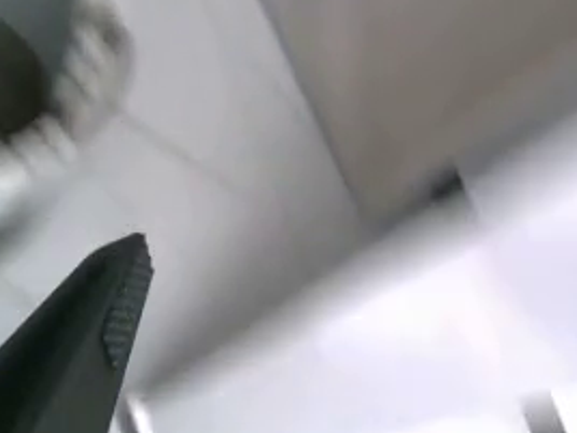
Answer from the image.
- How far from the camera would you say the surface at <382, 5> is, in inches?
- 50.3in
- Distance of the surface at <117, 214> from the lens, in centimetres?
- 119.7cm
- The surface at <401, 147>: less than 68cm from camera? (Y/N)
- N
